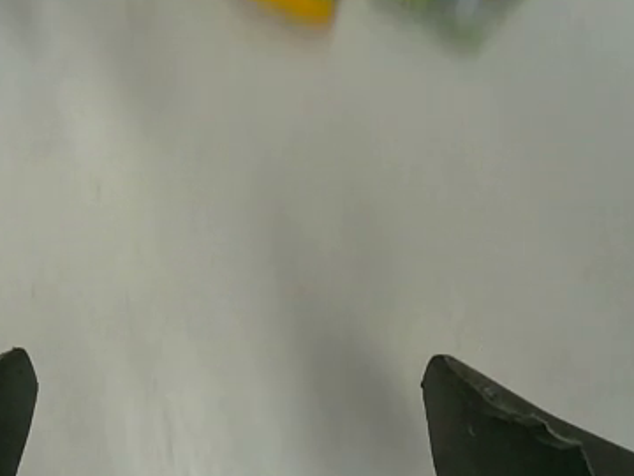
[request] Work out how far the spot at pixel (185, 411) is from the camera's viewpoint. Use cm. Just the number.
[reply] 30.1
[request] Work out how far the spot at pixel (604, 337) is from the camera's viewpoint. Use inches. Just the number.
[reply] 11.9
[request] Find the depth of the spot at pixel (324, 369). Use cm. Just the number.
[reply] 30.3
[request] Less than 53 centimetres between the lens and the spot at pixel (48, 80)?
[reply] yes
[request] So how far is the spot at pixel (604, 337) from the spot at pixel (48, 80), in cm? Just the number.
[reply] 29.1
